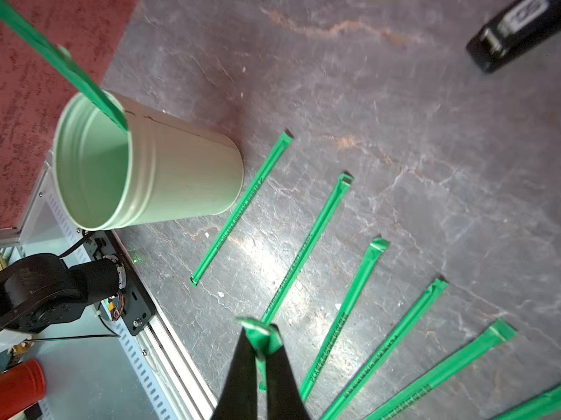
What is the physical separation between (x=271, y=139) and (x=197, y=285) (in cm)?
22.1

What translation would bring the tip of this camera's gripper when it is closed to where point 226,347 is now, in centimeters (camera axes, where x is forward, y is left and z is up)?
(23.2, 7.0, -12.9)

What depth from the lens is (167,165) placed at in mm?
185

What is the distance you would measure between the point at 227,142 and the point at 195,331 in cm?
26.2

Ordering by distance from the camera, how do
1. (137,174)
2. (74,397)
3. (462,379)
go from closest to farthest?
(137,174) < (462,379) < (74,397)

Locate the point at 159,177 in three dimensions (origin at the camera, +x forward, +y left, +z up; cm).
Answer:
(18.0, 9.7, 2.4)

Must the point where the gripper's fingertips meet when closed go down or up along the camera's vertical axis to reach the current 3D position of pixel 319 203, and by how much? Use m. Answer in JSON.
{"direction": "up", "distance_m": 0.056}

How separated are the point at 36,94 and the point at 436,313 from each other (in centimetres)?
66.7

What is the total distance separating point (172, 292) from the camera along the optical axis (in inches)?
14.14

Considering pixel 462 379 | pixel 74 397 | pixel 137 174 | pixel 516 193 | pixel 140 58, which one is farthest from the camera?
pixel 74 397

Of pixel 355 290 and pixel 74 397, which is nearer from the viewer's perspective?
pixel 355 290

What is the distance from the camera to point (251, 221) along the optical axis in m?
0.302

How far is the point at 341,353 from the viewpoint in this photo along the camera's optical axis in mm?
271

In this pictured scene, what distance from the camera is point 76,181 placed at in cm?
20.6

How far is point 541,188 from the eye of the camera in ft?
0.678

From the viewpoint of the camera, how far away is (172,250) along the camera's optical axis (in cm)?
35.4

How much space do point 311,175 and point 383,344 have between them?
179 millimetres

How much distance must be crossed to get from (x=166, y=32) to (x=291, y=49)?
0.207 meters

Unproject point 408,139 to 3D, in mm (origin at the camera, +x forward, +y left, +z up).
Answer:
(237, -122, 63)

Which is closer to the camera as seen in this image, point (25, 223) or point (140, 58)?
point (140, 58)

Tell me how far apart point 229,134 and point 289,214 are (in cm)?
12.6

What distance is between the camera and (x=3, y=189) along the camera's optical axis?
1.492 feet

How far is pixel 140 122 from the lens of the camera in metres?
0.165

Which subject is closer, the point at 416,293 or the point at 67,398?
the point at 416,293

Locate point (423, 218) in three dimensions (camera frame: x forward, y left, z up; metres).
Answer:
(0.236, -0.135, -0.007)

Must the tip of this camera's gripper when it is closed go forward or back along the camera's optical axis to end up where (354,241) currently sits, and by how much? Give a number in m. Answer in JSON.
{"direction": "forward", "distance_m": 0.164}

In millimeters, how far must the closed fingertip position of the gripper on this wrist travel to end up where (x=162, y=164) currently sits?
147
